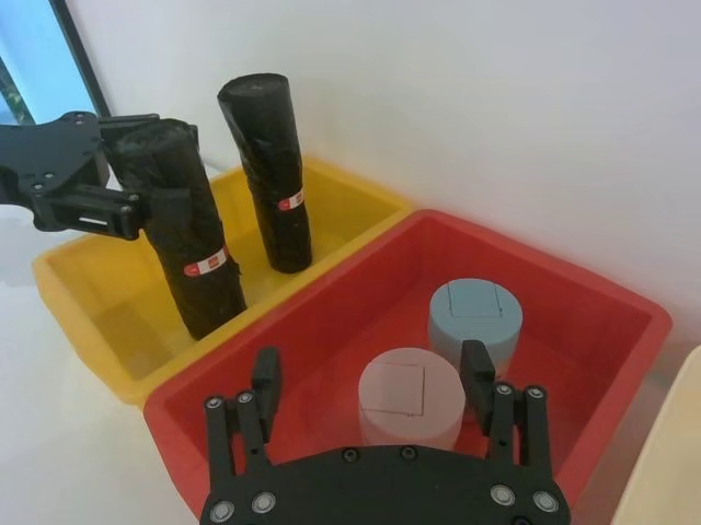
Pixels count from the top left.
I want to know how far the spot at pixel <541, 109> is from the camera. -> Depth: 26 cm.
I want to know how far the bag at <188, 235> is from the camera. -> Depth: 26 cm.
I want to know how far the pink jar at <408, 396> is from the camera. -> Depth: 19 cm.
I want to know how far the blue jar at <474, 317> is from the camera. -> Depth: 23 cm.
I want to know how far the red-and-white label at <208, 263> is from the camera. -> Depth: 28 cm.
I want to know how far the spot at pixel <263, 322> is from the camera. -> Depth: 26 cm.
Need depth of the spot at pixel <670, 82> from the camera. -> That's 21 cm.
